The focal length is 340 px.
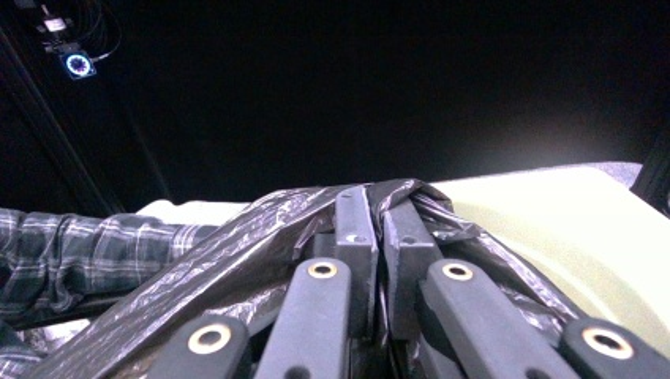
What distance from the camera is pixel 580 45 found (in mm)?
1116

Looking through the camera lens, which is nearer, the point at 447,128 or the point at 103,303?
the point at 103,303

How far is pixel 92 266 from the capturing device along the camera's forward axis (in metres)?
0.426

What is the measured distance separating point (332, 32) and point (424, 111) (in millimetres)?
415

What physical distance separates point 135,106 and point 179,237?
0.927 metres

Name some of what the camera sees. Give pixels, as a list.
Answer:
- crumpled bag [237,253]

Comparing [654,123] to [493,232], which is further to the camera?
[654,123]

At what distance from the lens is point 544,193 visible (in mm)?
557

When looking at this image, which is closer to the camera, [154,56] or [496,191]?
[496,191]

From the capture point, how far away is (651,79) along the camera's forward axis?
1.185 metres

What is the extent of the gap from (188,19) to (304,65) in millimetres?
361

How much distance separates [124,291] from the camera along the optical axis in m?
0.445

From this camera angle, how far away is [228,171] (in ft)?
4.305

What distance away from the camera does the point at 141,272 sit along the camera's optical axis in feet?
1.426

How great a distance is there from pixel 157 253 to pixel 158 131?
0.921 metres

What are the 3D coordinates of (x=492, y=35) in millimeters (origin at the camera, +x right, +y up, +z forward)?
(501, 488, 1084)

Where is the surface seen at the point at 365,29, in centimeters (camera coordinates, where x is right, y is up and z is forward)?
(9.6, 48.9, 104.6)

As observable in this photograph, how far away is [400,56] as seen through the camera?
109.6 centimetres
